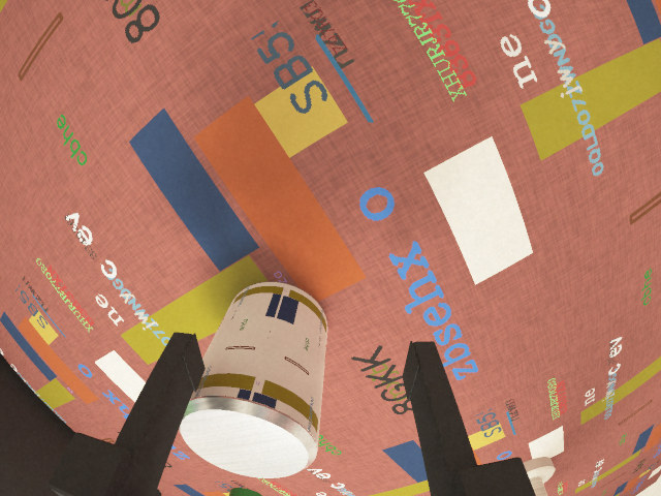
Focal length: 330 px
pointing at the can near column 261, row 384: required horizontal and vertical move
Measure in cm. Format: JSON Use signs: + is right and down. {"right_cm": -1.8, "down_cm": 1.4}
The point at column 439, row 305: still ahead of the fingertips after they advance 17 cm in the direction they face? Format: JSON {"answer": false}
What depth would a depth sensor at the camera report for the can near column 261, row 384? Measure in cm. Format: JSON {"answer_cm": 13.8}
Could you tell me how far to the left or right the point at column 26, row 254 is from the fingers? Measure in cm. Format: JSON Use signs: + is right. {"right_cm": -29.2}
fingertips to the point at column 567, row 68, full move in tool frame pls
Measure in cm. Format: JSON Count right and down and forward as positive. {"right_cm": 16.6, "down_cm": -14.1, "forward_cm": 8.5}
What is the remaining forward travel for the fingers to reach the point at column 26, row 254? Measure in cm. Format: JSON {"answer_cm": 10.3}
